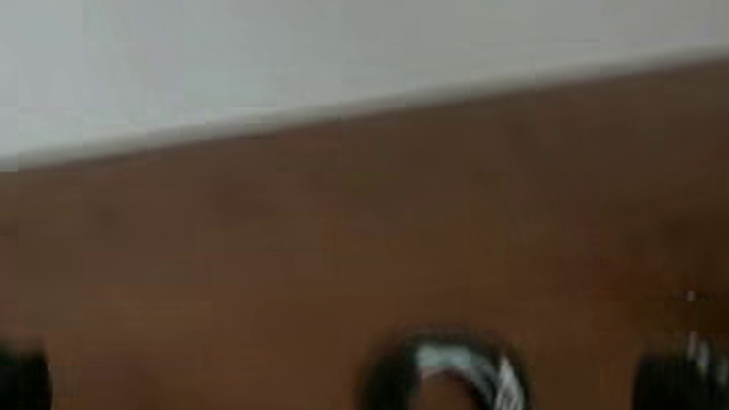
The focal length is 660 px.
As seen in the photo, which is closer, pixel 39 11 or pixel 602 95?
pixel 39 11

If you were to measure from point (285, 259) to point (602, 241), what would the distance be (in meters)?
0.298

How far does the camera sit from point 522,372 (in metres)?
0.501

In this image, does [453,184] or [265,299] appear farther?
[453,184]

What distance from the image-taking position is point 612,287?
1.910ft

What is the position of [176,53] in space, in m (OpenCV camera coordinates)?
(-0.181, -0.146, 0.616)

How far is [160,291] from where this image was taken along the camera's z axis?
0.525m

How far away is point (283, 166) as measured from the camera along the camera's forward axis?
66.7 centimetres

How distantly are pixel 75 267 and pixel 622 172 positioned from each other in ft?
1.821

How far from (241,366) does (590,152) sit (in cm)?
46.8

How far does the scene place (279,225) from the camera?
59.9 cm

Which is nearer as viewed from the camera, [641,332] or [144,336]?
[144,336]

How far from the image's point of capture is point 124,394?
1.489 ft

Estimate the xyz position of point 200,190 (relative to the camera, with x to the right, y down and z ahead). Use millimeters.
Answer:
(-156, -14, 623)

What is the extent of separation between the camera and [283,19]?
2.105ft

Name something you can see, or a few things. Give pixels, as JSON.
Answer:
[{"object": "cables", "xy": [459, 400]}]

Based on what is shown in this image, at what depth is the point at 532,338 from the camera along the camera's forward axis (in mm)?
529

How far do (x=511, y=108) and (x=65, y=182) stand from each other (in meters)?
0.508
